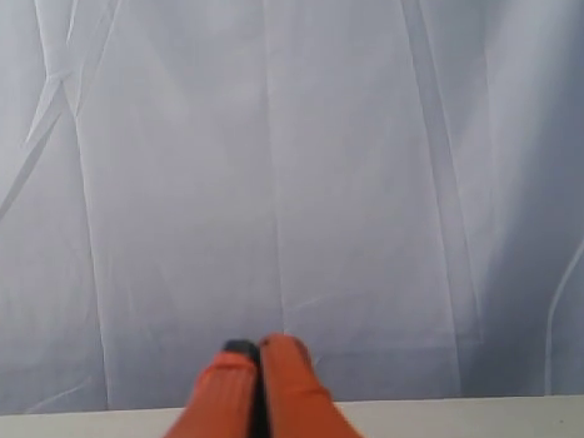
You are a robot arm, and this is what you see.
**Depth comparison between pixel (26, 422) and pixel (549, 249): which is farther?**
Pixel (549, 249) sits farther back.

**What is the distance between pixel (378, 414) and pixel (417, 65), measured point to point?**
My estimate is 40.9 centimetres.

**From the camera, how far is pixel (378, 414)?**
It's about 67.5 centimetres away.

**Please report the distance between the lens and pixel (198, 359).**
About 83.3 centimetres.

**What distance separates pixel (417, 65) from the camera?**
Close to 75.6 centimetres.

**Estimate the distance that separates pixel (26, 422) and pixel (445, 155).**
It comes to 58.7 centimetres.

